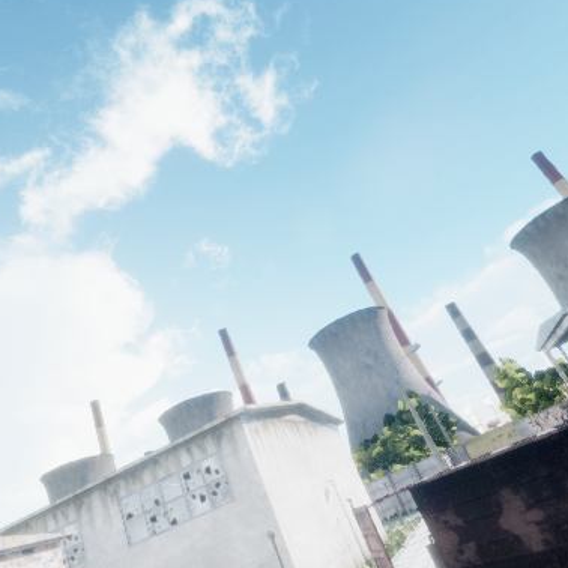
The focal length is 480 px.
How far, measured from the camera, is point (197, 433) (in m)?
20.3

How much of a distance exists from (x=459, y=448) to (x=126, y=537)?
4357 centimetres

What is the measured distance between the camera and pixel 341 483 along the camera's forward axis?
28844 millimetres

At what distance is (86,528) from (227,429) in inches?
334

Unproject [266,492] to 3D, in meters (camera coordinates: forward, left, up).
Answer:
(18.99, 0.81, -8.28)

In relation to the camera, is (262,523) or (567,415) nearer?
(262,523)

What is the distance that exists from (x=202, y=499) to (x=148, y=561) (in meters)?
17.5

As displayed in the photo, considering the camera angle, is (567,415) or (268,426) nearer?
(268,426)

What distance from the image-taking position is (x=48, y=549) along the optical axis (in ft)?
33.6

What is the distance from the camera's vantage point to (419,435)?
166 ft

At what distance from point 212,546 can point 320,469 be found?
891 cm

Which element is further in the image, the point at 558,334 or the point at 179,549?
the point at 558,334

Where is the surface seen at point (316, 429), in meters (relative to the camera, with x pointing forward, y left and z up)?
(29.83, -1.78, -8.95)

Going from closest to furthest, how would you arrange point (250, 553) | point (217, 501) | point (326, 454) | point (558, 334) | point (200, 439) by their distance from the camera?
point (250, 553) → point (200, 439) → point (326, 454) → point (558, 334) → point (217, 501)

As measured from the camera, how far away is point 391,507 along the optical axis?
4752cm

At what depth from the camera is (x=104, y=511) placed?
21188mm

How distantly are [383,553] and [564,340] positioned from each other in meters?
35.4

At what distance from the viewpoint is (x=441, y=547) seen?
13321 millimetres

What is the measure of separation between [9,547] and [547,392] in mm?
58985

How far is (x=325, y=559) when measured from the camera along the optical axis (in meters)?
20.8

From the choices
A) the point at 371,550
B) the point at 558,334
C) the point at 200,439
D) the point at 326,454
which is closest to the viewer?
the point at 371,550

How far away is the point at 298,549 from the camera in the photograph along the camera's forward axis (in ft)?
62.1

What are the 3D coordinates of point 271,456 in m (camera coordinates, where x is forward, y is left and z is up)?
(21.26, 0.71, -7.64)
